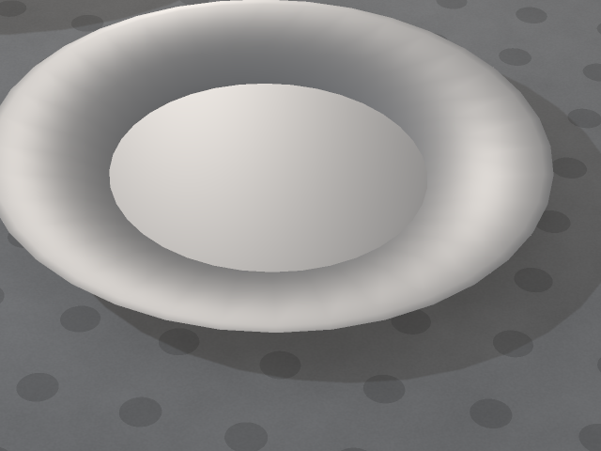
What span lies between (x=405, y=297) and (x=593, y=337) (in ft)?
0.192

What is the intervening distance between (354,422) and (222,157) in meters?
0.126

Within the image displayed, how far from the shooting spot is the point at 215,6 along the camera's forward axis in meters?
0.637

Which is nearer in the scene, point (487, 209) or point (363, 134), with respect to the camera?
point (487, 209)

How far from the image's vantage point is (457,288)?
0.514m

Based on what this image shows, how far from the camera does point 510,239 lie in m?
0.534

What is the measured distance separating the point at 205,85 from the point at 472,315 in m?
0.143

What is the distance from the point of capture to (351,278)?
0.523 metres

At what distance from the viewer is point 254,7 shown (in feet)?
2.092

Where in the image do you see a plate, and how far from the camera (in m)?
(270, 165), 0.578 m

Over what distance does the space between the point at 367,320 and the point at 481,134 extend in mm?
108

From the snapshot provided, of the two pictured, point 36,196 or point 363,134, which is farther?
point 363,134

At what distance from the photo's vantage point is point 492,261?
0.525 metres

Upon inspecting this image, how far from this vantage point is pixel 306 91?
613 millimetres

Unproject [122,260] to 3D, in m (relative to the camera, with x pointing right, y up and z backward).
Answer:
(-0.053, -0.011, -0.525)

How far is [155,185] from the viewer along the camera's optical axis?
0.568m

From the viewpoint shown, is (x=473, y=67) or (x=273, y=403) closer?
(x=273, y=403)

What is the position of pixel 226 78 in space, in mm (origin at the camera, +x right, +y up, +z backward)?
(-26, 52, -616)
